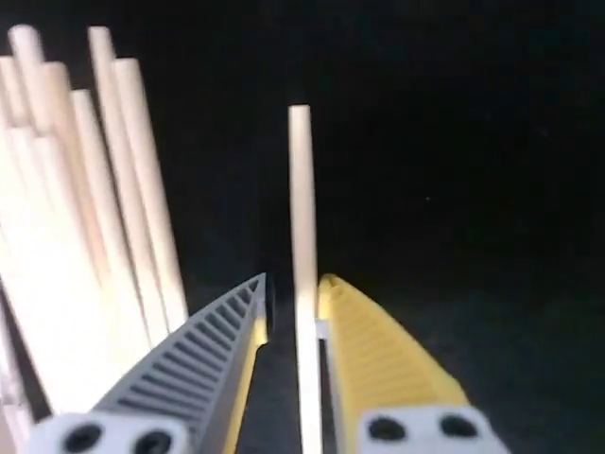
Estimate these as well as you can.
(1) Of the two, the point at <217, 407> and the point at <513, 119>, which is closest to the camera?
Solution: The point at <217, 407>.
(2) From the point at <513, 119>, how far is the point at <545, 410>?
Solution: 0.096 m.
(3) How far does the point at <396, 223> sit from the single chopstick at <301, 189>?
Solution: 0.029 m.
(4) how about the point at <545, 410>, is it farther than 0.07 m from the camera
Yes or no?
Solution: Yes.
(5) how far apart the point at <423, 68> and the point at <59, 65>
Solution: 0.098 m.
(6) how far the point at <217, 407> from the point at <461, 410>
Solution: 0.045 m.
(7) Which is nearest the camera out of the single chopstick at <301, 189> and the point at <461, 410>?
Solution: The point at <461, 410>.
(8) Report the depth value at the point at <396, 223>.
Solution: 0.122 m.
